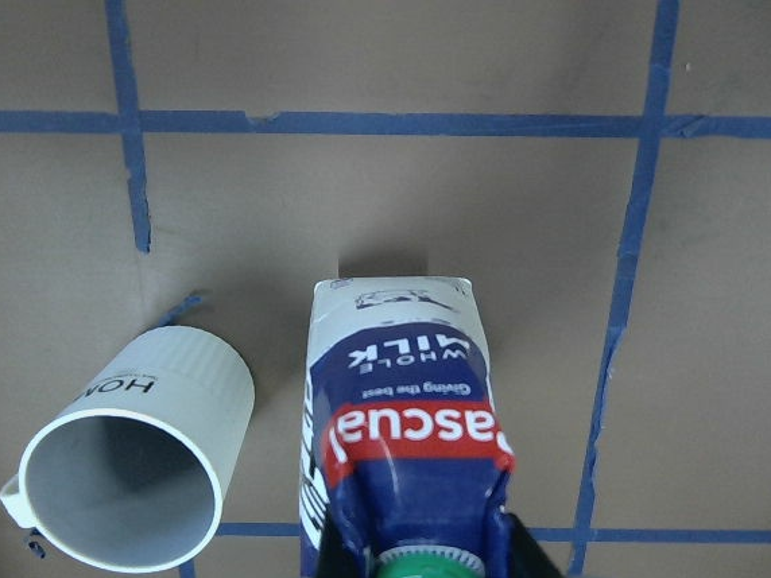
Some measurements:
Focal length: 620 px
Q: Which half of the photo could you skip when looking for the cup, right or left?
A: right
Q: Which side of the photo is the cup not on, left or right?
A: right
